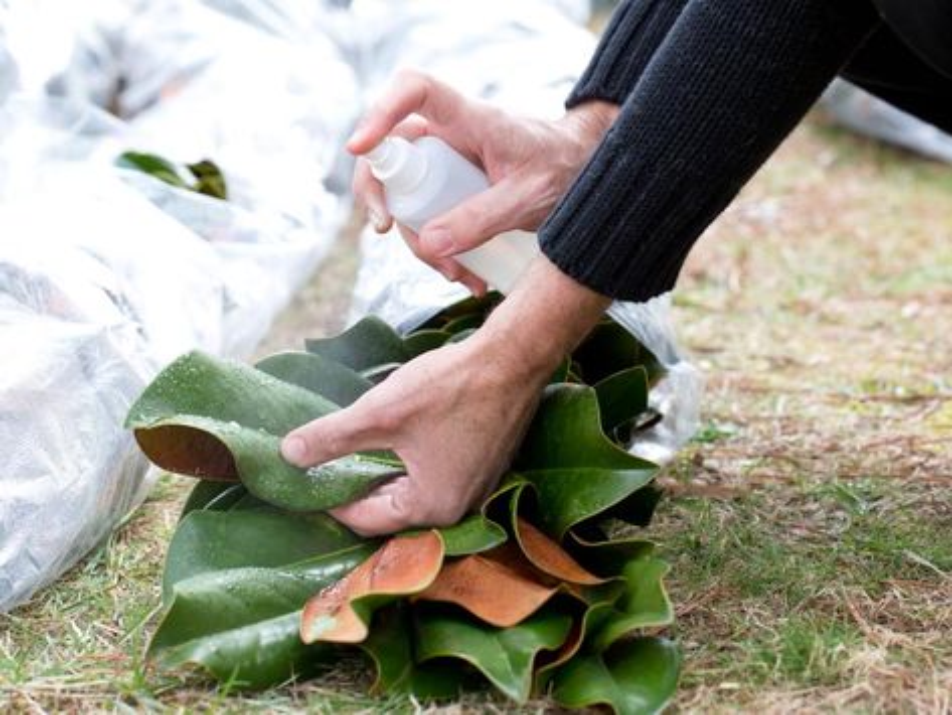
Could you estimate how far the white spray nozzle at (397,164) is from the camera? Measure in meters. Approximately 1.377 m.
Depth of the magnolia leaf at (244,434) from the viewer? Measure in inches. Maybe 49.3 in.
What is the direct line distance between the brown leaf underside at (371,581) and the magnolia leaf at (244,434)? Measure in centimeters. Approximately 11.4 cm.
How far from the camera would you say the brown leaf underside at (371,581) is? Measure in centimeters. Roughly 120.6 cm.
